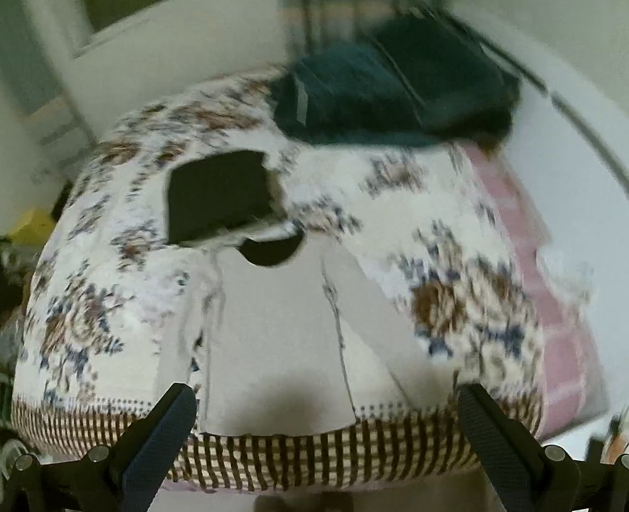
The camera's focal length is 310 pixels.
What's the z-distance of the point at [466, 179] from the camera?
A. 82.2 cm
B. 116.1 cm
A
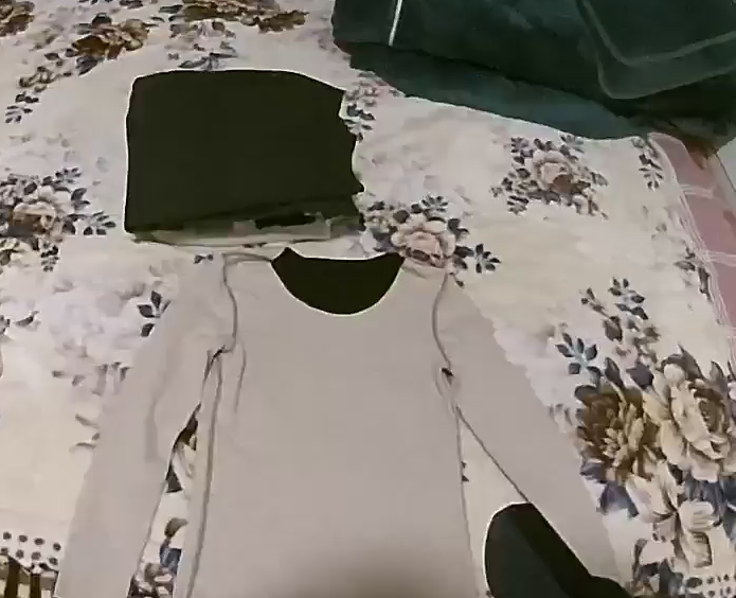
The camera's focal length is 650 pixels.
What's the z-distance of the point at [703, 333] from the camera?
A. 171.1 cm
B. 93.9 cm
B
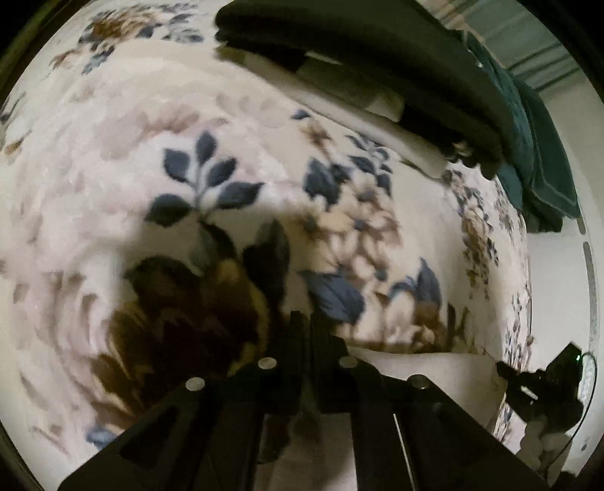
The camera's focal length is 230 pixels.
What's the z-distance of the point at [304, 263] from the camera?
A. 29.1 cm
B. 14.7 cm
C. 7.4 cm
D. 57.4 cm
B
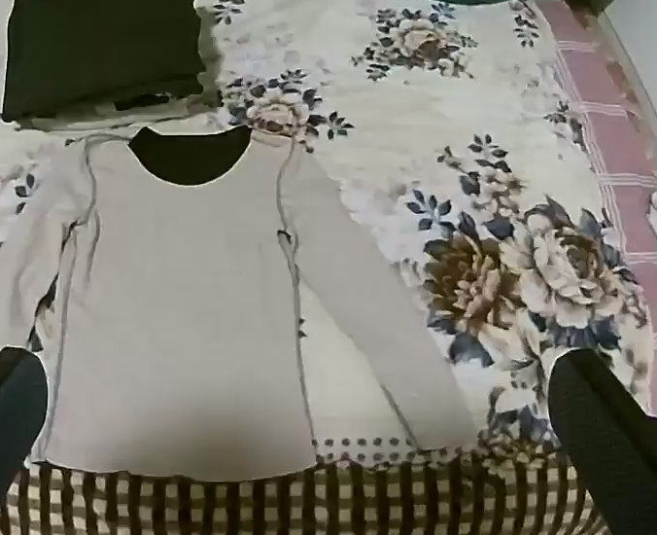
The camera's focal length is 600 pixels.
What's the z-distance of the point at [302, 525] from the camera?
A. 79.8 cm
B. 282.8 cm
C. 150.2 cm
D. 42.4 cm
D
